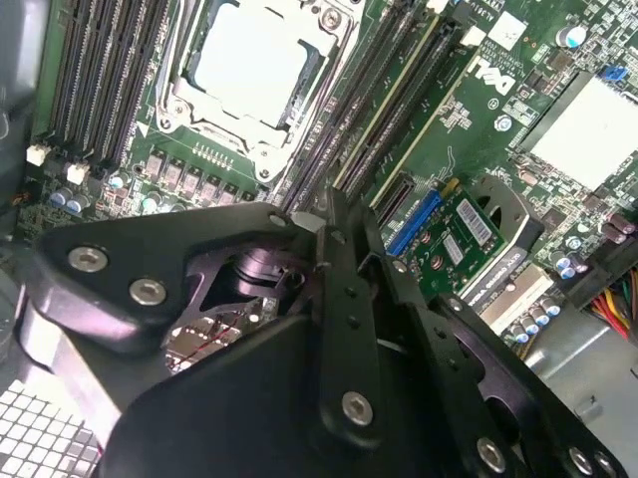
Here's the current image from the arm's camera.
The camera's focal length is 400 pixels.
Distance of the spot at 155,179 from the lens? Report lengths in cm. approx. 21.6 cm
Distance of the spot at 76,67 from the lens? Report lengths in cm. approx. 18.7 cm
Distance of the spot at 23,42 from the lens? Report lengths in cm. approx. 17.9 cm
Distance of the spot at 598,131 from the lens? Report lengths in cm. approx. 18.6 cm
